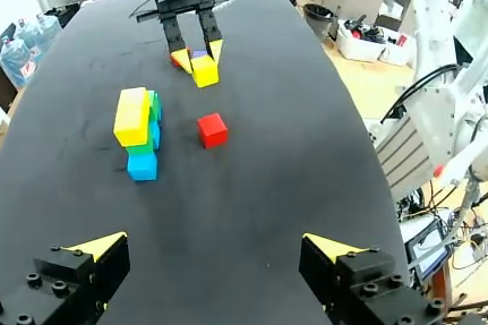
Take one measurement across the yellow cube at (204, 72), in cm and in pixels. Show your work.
True size ~ 4.0 cm
Endpoints: (202, 57), (207, 85)
Size in pixels = sqrt((207 - 202)**2 + (85 - 57)**2) = 28 px
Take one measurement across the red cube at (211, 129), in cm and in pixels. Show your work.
True size ~ 4.0 cm
Endpoints: (207, 116), (217, 145)
Size in pixels = sqrt((217 - 207)**2 + (145 - 116)**2) = 31 px
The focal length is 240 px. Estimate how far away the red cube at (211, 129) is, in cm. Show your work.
Distance from the camera = focal length * true size / size in pixels = 240 * 4.0 / 31 = 31.0 cm
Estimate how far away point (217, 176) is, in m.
0.303
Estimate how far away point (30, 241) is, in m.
0.247
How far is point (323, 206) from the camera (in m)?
0.277
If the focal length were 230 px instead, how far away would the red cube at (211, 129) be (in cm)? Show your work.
Distance from the camera = focal length * true size / size in pixels = 230 * 4.0 / 31 = 29.7 cm
